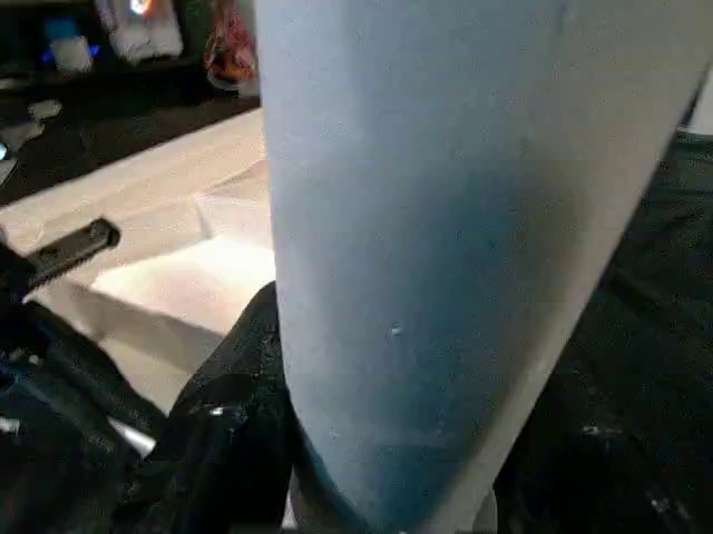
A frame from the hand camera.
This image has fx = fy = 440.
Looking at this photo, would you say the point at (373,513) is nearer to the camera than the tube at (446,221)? no
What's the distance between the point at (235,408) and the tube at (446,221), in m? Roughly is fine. around 0.04 metres
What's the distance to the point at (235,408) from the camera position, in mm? around 60 millimetres
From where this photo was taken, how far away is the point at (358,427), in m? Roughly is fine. around 0.06 metres
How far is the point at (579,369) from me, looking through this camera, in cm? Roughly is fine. around 7 centimetres
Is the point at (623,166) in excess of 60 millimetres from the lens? no
